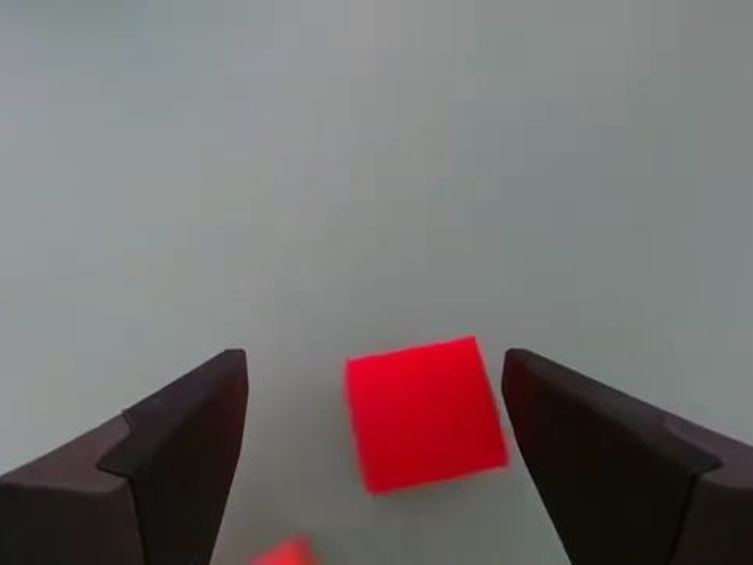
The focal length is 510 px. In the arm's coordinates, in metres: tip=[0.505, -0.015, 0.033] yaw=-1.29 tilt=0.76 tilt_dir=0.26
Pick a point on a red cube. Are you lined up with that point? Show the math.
Red cube: at (427, 415)
Spot straight below the gripper: (375, 376)
Offset right in the image ≈ 0.011 m
Offset up in the image ≈ -0.008 m
Image right, in the arm's axes = (cos(yaw), sin(yaw)) = (cos(-1.29), sin(-1.29)) = (0.277, -0.961)
Image up, in the arm's axes = (-sin(yaw), cos(yaw)) = (0.961, 0.277)
Move = offset right × image right + offset up × image up = 0.011 × (0.277, -0.961) + (-0.008) × (0.961, 0.277) = (-0.005, -0.013) m
New position = tip + move = (0.505, -0.015) + (-0.005, -0.013) = (0.500, -0.028) m
Length of the move = √((-0.005)² + (-0.013)²) = 0.014 m
Lined up (within 0.02 m)? 0.014 < 0.02, so yes
